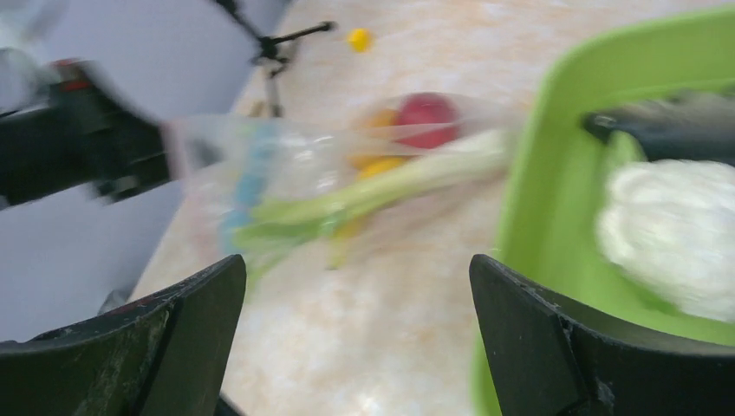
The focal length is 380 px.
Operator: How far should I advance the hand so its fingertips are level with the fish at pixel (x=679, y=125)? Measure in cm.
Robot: Estimated 15.6 cm.
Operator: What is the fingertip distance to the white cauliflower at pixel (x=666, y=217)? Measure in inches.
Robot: Around 8.4 in, I'd say.
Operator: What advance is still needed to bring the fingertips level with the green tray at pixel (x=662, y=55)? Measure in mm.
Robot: The green tray at pixel (x=662, y=55) is 218 mm ahead.
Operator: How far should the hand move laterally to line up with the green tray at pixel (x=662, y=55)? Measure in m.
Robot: 0.252 m right.
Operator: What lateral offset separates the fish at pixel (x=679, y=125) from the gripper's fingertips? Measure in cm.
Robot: 24.8 cm right.
